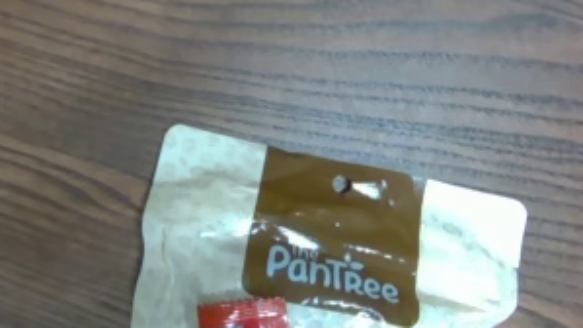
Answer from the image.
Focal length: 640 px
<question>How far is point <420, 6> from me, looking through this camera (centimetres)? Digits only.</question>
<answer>28.6</answer>
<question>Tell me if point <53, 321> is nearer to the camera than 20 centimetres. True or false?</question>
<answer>False.</answer>
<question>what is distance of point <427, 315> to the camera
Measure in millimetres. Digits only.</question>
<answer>261</answer>
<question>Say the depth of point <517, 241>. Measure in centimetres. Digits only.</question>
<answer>28.7</answer>
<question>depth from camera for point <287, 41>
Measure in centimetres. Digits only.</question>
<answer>27.8</answer>
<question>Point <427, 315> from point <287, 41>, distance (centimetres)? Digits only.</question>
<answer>12.6</answer>
